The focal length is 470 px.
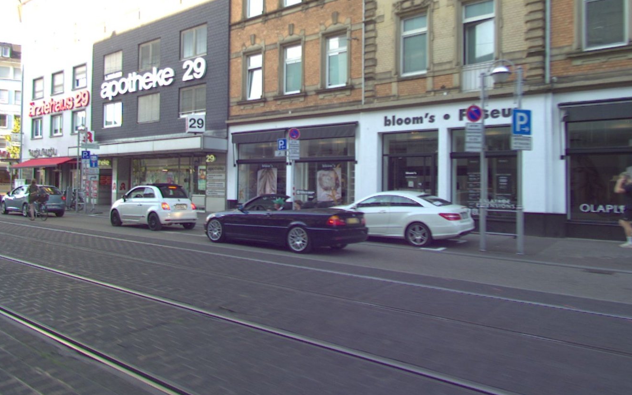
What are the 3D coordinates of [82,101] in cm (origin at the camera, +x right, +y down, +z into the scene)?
(-1591, -634, 3057)

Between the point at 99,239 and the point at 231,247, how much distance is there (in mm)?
3445

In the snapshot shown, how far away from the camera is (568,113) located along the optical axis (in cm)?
1414

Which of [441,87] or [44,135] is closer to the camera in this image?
[441,87]

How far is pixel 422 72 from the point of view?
16.7m

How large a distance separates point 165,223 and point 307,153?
27.9 ft

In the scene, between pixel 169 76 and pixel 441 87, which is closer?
pixel 441 87

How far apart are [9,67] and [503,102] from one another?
206 ft

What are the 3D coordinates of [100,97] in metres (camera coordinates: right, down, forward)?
(-13.82, -6.23, 28.96)

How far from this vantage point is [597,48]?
13.7 metres

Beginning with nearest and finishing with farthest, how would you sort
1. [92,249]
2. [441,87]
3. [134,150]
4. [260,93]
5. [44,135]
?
[92,249], [441,87], [260,93], [134,150], [44,135]

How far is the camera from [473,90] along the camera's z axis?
15.7 metres

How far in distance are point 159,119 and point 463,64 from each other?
1664cm

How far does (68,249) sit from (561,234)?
1305cm

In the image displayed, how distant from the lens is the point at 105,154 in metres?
26.0

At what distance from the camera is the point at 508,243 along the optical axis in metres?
13.0

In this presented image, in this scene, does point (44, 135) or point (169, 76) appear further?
point (44, 135)

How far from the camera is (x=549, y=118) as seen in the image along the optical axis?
14.4 m

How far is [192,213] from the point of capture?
1553 centimetres

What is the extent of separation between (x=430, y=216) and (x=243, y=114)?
12.1 metres

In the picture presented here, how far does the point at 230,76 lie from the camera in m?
22.4

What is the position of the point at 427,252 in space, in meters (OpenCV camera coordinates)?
(2.64, 1.26, 11.75)

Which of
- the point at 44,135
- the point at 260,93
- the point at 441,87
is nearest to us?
the point at 441,87
